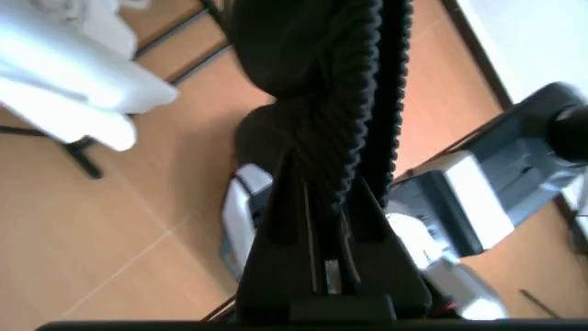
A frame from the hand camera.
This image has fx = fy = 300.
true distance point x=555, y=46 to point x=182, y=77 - 148.7 cm
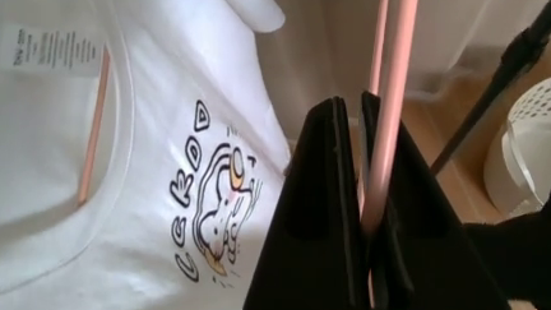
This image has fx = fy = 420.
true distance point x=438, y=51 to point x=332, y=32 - 33.3 cm
